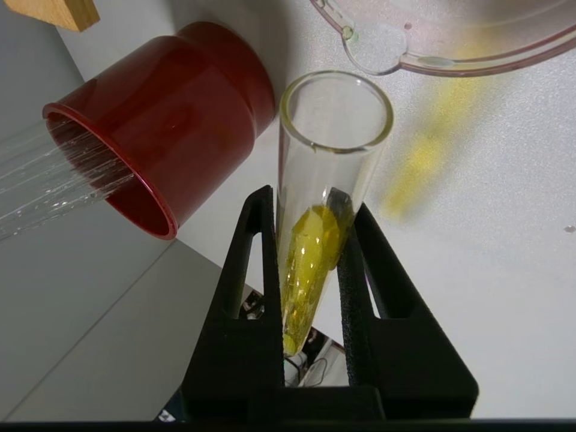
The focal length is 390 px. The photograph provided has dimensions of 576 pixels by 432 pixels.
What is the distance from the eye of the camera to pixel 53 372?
0.477 m

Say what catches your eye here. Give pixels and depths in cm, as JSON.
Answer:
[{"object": "container", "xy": [467, 51], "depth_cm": 13.5}, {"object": "dark red cup", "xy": [173, 120], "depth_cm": 16.3}, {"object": "yellow glow", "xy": [432, 144], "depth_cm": 17.4}]

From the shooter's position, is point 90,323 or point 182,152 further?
point 90,323

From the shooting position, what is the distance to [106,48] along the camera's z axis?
0.284 metres

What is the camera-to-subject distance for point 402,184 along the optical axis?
20.3cm

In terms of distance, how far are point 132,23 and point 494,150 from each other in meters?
0.223

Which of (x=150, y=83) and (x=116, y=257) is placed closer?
(x=150, y=83)

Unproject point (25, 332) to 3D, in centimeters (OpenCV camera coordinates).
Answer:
(-29.5, 13.1, 42.0)

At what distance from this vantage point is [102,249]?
1.535ft

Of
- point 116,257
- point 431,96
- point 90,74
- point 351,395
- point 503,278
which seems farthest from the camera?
point 116,257

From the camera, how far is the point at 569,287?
18.6 centimetres

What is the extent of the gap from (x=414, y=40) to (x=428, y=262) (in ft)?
0.453

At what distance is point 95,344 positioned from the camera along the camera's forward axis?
0.523m

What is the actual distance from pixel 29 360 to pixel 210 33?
0.450 metres

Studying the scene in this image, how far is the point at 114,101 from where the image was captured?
15.4cm

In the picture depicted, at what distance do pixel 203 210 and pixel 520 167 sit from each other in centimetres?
31.0

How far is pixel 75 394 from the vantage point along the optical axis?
0.528 meters

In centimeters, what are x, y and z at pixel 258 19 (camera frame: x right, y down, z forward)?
(-1.4, -9.3, 18.2)
